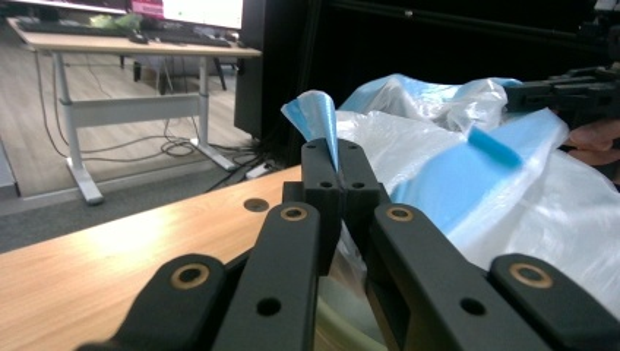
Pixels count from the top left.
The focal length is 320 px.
Is the spot at pixel (247, 120) at less than 1.5 meters from the camera?
Nope
how far away is the spot at pixel (100, 87) from the camera in this shot
Answer in a sentence.
I'd say 3.08 meters.
Camera-wise, the spot at pixel (76, 323) or the spot at pixel (120, 126), which is closer? Answer in a sentence.
I'd say the spot at pixel (76, 323).
So how far is the spot at pixel (243, 167) from the spot at pixel (120, 126)? Tell me briefly.
Looks like 1.06 meters.
From the spot at pixel (76, 323), how far is the spot at pixel (231, 163)? Tell me briefly.
1.76 meters
The spot at pixel (97, 94) and the spot at pixel (247, 120): distance? Tell me briefly.
roughly 1.69 meters
Estimate how far from the lens the spot at pixel (231, 163) is. Tell me briefly.
2.07 meters, roughly.
